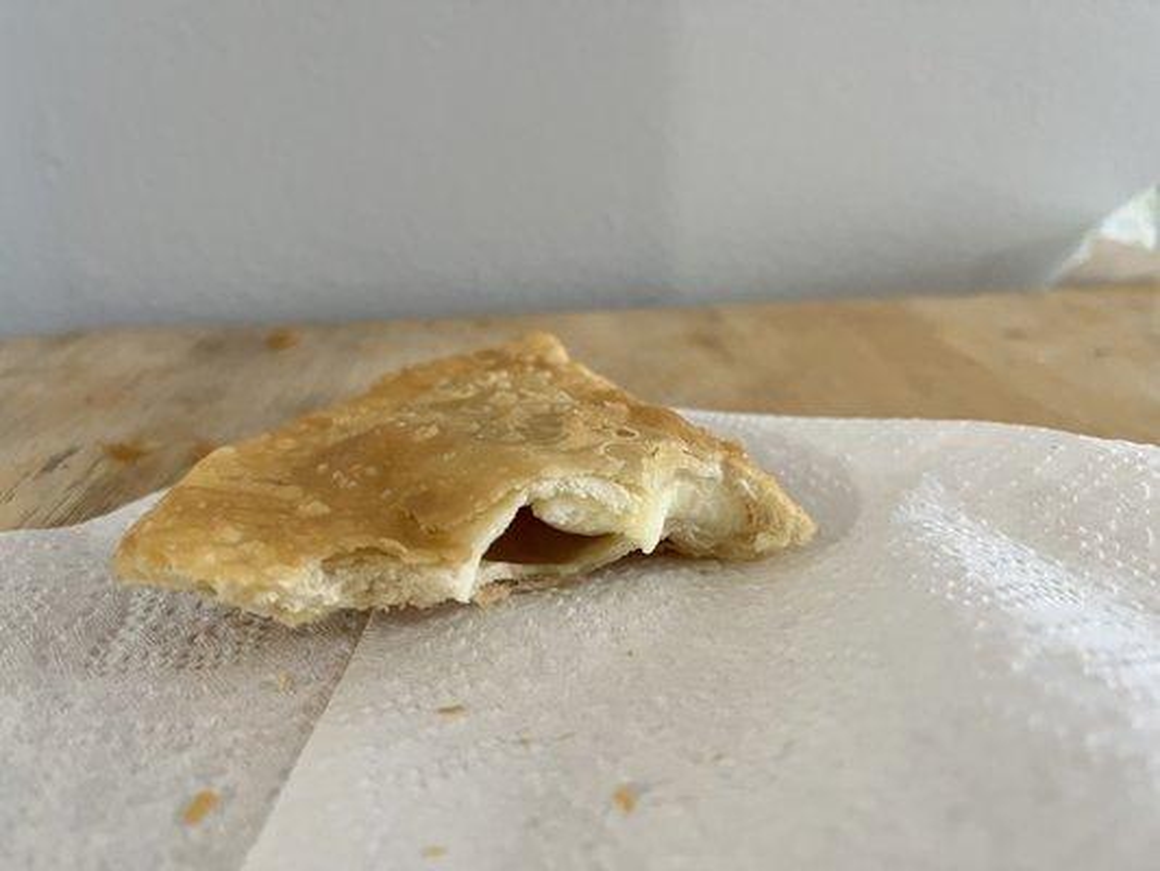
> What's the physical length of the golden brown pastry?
It comes to about 10.0 cm.
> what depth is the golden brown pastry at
Roughly 31.6 cm.
